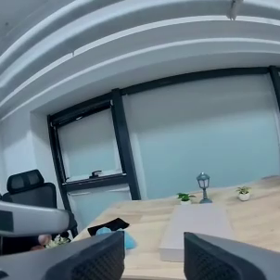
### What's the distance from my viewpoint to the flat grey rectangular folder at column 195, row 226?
About 41.2 centimetres

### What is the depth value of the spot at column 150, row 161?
About 137.8 centimetres

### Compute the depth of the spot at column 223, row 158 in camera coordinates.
About 120.1 centimetres

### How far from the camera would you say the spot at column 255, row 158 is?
About 111.7 centimetres

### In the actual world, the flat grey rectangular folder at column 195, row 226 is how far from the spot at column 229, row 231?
About 12.2 centimetres

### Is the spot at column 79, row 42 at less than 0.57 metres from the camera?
Nope

